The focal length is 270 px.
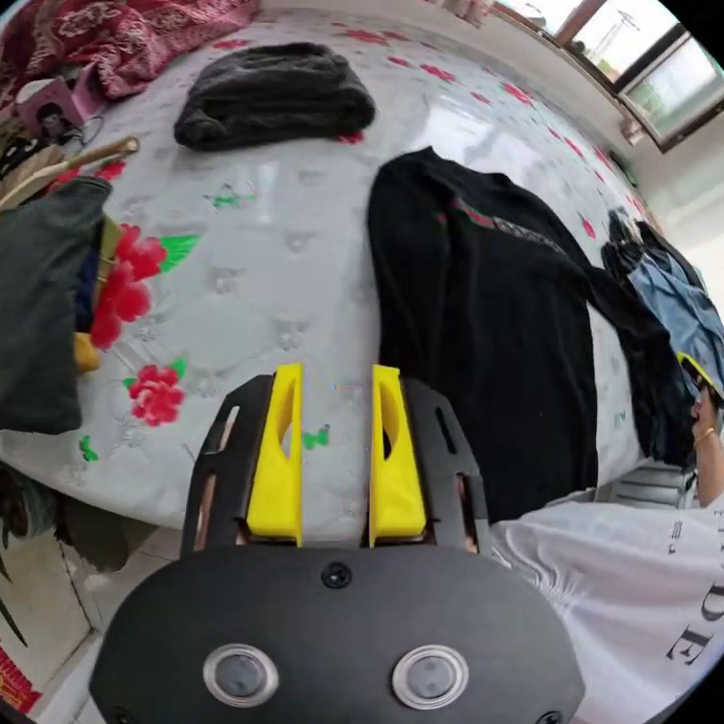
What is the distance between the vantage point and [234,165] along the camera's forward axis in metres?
0.545

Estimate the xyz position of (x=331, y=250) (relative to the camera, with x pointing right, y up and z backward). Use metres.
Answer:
(-0.064, 0.243, -0.555)

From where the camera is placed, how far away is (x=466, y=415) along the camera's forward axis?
53.9cm

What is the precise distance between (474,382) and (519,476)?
262 millimetres

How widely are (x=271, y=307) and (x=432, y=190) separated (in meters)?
0.521

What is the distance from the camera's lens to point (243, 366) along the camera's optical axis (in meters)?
0.466

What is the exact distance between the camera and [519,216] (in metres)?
0.720

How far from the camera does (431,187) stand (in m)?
0.622

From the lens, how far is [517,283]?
64.7 cm

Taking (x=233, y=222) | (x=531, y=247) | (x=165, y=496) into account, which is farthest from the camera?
(x=531, y=247)

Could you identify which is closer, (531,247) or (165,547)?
(531,247)

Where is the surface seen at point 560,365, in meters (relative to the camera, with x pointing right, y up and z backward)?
(0.547, -0.006, -0.626)

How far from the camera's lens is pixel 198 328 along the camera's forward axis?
45.7cm

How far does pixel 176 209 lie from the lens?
0.485 m

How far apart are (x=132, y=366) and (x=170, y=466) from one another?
0.697ft

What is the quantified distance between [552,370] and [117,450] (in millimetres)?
1027

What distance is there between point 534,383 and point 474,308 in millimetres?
244

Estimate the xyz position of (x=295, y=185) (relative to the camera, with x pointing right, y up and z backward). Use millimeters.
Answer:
(-158, 440, -572)

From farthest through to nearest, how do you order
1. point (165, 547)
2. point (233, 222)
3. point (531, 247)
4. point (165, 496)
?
1. point (165, 547)
2. point (531, 247)
3. point (233, 222)
4. point (165, 496)

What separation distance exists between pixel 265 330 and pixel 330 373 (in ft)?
0.495

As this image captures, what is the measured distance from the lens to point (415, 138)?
729 millimetres

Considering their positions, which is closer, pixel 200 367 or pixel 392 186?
pixel 200 367

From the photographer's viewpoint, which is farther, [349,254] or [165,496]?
[349,254]
